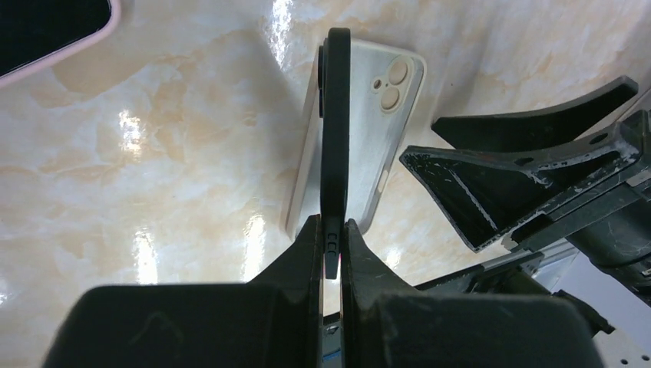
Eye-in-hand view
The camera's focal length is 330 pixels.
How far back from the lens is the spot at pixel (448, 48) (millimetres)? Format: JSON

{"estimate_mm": 237}

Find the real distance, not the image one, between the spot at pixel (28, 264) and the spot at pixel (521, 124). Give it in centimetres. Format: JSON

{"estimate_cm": 31.2}

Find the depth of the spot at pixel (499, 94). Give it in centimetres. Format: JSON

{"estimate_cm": 29.6}

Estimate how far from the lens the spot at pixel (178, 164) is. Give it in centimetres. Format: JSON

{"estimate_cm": 18.5}

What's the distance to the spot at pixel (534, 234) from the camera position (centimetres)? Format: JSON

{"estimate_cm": 19.2}

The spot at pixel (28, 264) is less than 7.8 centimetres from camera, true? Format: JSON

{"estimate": false}

